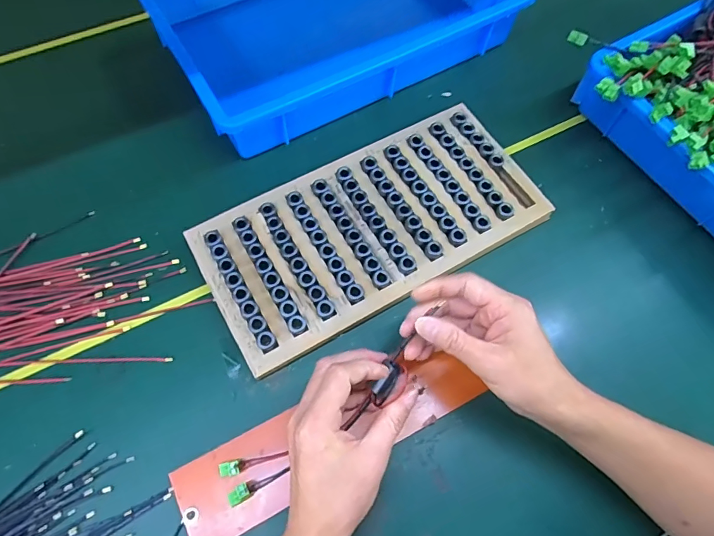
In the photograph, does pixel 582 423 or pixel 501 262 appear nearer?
pixel 582 423

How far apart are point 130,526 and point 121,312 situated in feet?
0.63

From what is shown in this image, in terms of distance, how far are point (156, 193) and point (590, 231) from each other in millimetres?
493

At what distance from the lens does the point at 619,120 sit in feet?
1.63

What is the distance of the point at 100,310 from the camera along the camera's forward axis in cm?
43.8

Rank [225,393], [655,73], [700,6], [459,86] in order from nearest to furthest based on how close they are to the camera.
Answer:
[225,393]
[655,73]
[700,6]
[459,86]

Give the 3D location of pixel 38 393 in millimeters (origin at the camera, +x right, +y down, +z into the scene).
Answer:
(-294, 115, 404)

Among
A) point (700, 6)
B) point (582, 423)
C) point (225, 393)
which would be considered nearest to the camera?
point (582, 423)

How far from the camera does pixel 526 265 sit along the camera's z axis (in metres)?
0.48

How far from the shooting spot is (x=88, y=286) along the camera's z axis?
44.8 centimetres

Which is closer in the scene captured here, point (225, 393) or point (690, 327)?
point (225, 393)

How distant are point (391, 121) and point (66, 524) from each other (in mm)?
522

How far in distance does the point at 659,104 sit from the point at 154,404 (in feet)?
1.92

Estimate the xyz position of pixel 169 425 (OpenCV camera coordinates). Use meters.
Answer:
(-0.172, 0.144, 0.401)

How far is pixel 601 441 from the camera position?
0.33 metres

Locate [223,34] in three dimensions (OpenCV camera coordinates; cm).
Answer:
(-17.5, -30.7, 57.6)

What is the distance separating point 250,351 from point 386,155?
0.841 feet

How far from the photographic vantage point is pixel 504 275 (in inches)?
19.00

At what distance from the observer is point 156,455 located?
390 millimetres

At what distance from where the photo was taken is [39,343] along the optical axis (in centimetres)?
42.1

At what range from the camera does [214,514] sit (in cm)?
36.3

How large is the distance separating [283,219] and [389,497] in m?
0.28

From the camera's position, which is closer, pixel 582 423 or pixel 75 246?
pixel 582 423
